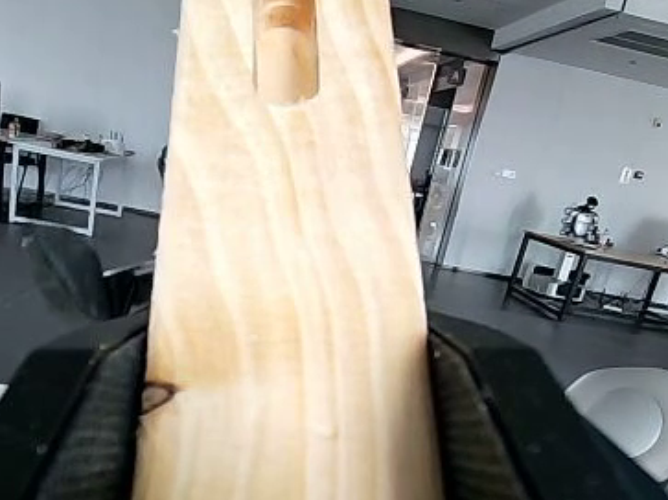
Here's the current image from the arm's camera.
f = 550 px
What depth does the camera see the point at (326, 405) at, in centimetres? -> The point at (326, 405) lies at roughly 7.7 centimetres from the camera.
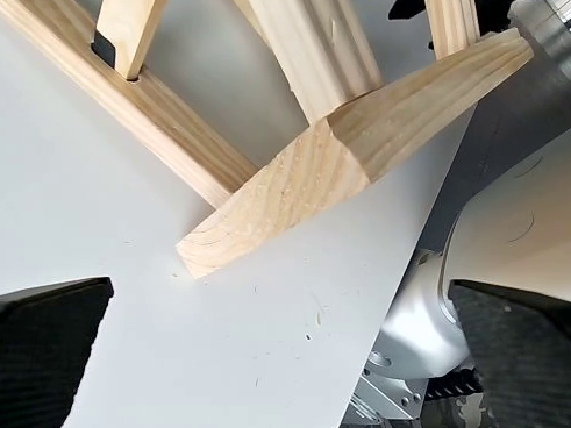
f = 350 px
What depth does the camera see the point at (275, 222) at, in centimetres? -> The point at (275, 222) lies at roughly 14.4 centimetres from the camera.
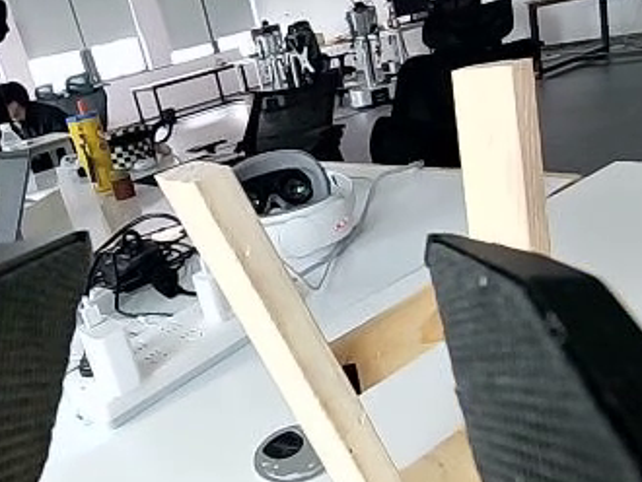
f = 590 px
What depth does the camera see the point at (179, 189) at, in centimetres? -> The point at (179, 189) lies at roughly 21.8 centimetres from the camera.
